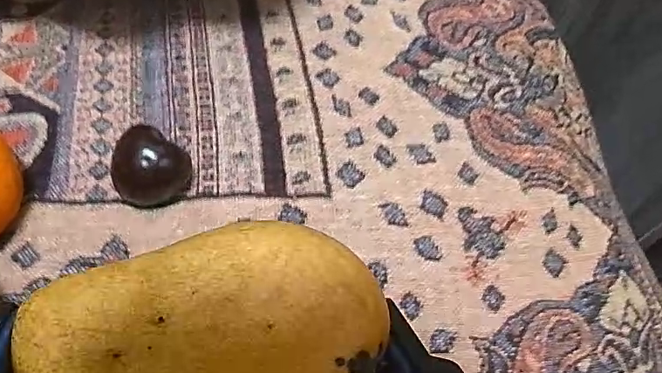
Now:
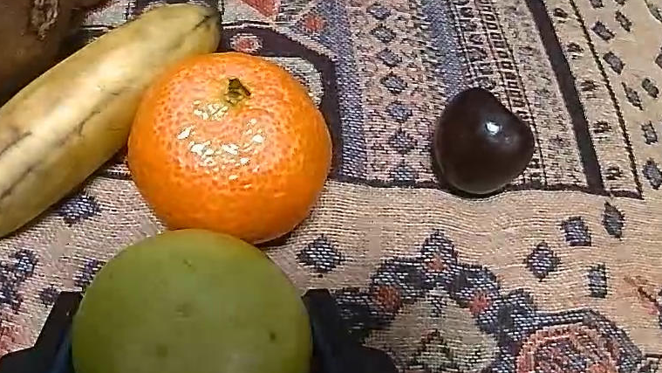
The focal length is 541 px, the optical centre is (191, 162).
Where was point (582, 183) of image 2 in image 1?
[257, 190]
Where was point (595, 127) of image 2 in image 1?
[288, 139]
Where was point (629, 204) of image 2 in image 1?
[313, 204]
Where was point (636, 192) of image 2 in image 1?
[323, 192]
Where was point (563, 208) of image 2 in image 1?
[232, 212]
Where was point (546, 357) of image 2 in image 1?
hidden
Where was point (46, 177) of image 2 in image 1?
out of view
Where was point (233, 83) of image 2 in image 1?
out of view
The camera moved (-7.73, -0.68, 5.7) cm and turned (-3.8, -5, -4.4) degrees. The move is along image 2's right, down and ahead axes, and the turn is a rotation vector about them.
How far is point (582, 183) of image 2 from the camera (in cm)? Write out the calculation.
In image 1: (257, 190)
Lens distortion: too large to triangulate
Depth by eye ≈ 13.2 cm
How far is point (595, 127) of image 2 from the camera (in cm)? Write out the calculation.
In image 1: (288, 139)
Lens distortion: too large to triangulate
Depth by eye ≈ 14.0 cm
